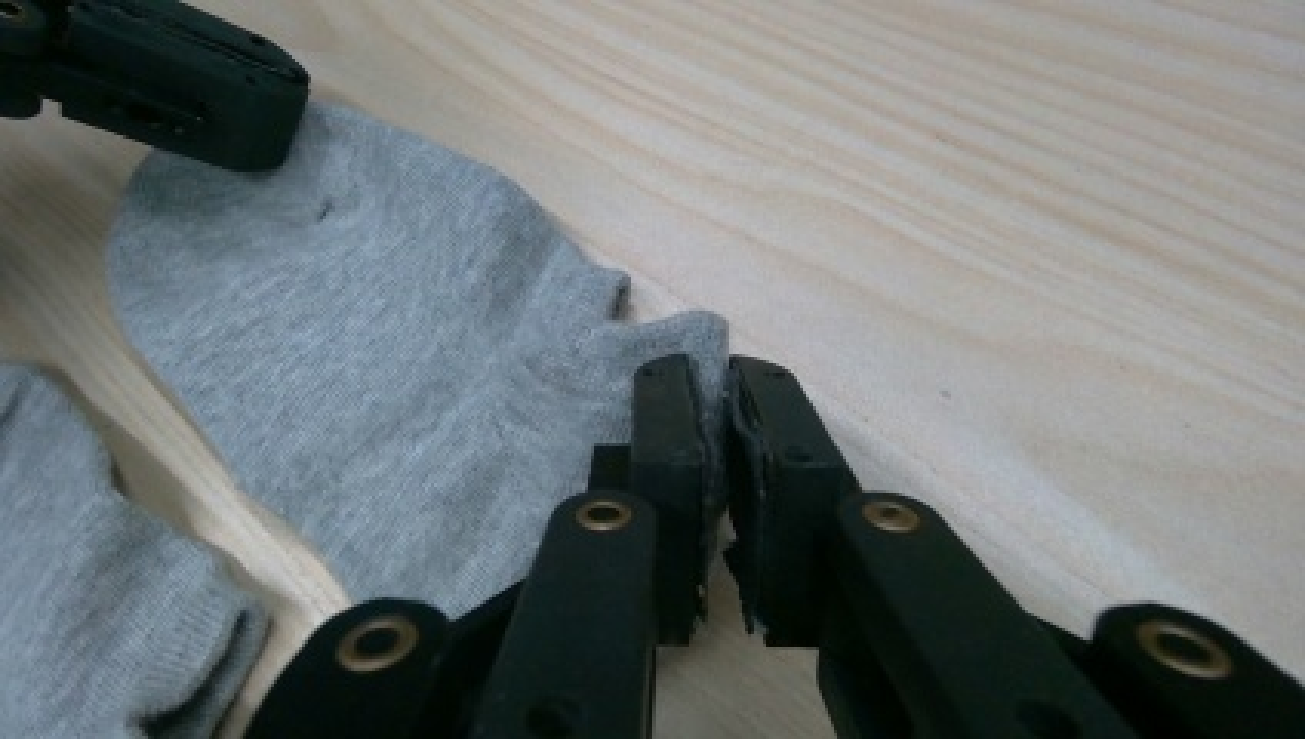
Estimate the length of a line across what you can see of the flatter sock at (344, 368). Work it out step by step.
Physical size ≈ 7.6 cm
Edges: (238, 478), (519, 188)
Apparent size = √((519 - 238)² + (478 - 188)²) = 404 px
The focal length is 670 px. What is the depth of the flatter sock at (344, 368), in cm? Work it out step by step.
Depth = focal length × physical size / apparent size = 670 × 7.6 / 404 = 12.6 cm
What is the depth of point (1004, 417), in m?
0.12
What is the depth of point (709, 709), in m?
0.11
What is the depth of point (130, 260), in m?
0.15
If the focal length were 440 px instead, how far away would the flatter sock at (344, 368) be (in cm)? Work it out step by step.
Depth = focal length × physical size / apparent size = 440 × 7.6 / 404 = 8.3 cm
